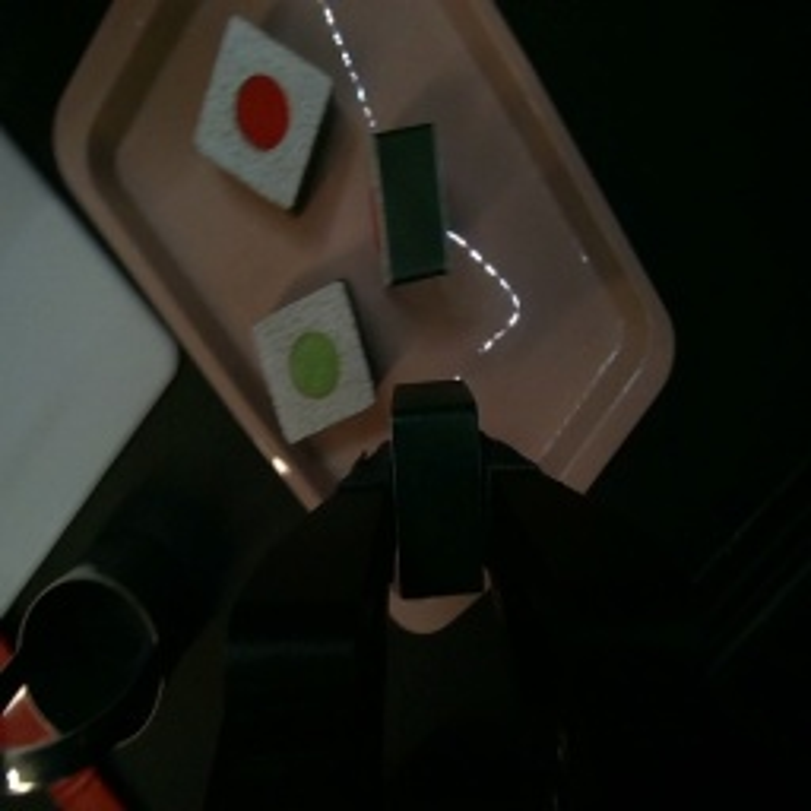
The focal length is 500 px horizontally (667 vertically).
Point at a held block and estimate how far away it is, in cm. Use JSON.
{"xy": [435, 508], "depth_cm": 9.4}
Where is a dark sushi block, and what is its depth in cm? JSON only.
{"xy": [435, 476], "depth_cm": 9.4}
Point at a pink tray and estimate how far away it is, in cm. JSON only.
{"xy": [546, 255], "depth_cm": 19.8}
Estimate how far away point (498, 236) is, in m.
0.196
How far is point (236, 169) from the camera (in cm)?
16.8
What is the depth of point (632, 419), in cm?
20.2
